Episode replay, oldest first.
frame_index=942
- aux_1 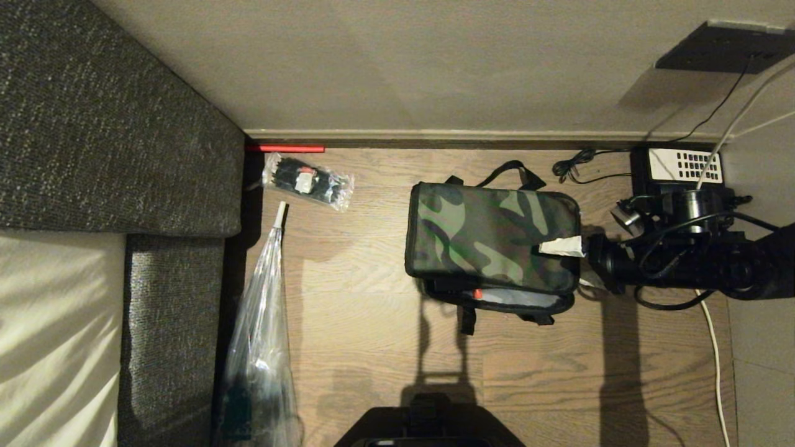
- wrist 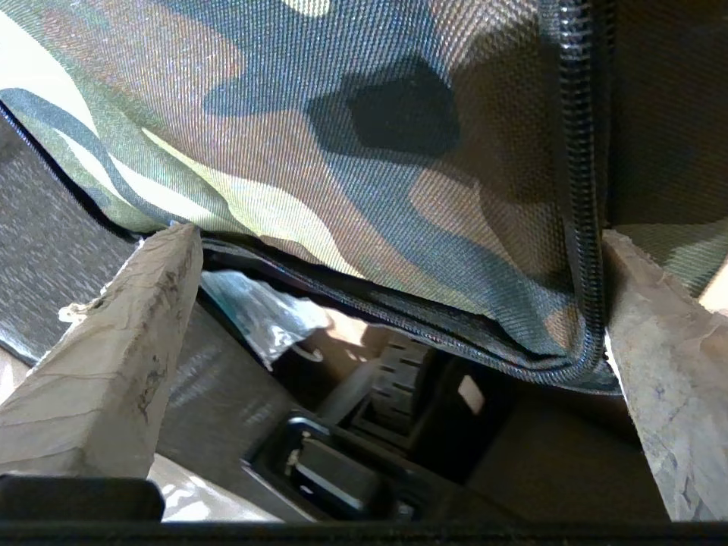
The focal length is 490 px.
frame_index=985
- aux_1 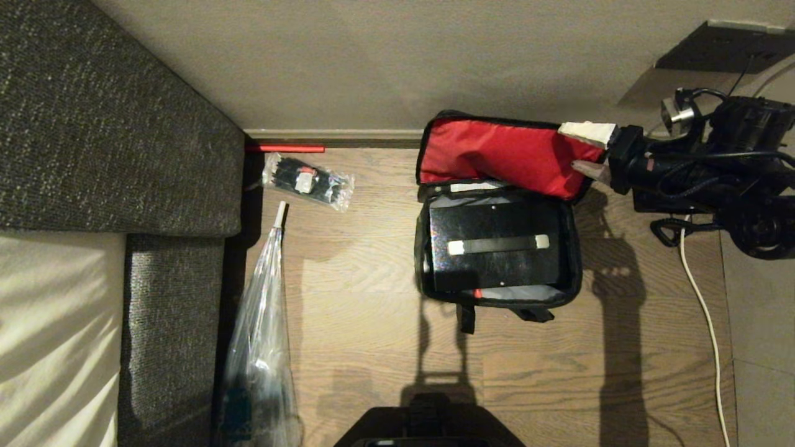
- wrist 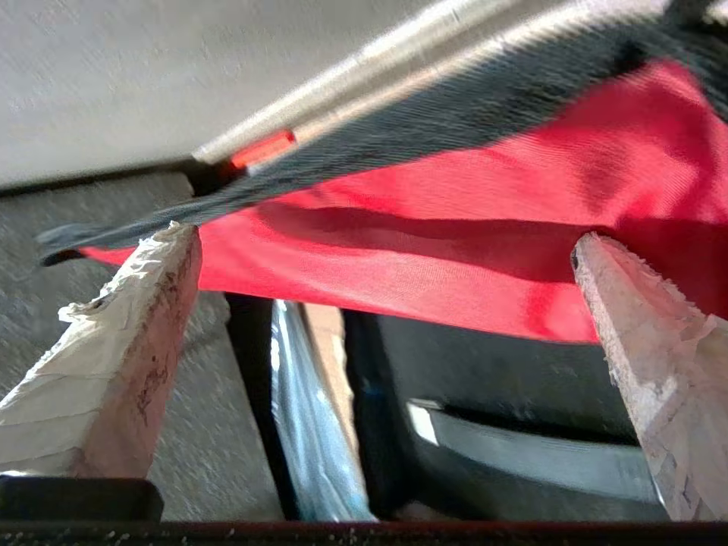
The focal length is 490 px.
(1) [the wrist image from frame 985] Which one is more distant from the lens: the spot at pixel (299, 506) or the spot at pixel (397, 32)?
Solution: spot at pixel (299, 506)
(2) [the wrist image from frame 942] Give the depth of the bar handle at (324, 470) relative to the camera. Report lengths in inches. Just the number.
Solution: 18.2
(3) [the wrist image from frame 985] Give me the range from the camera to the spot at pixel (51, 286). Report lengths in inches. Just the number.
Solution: 22.6
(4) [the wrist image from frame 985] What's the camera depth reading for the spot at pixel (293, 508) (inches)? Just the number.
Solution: 31.9
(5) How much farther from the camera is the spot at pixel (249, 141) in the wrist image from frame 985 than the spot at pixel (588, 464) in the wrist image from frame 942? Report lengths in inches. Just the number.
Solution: 8.2
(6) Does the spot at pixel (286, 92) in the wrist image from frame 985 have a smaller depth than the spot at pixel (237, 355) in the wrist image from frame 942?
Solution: Yes
